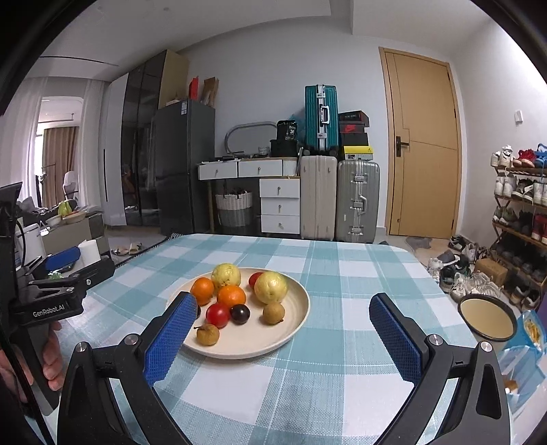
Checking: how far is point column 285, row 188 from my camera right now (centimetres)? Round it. 180 centimetres
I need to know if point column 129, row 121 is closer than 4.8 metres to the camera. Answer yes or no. yes
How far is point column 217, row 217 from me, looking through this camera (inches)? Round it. 89 inches
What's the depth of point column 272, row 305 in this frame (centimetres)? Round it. 26 centimetres
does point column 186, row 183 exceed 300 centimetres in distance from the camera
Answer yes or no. no
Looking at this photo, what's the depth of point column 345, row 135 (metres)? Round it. 1.68 metres
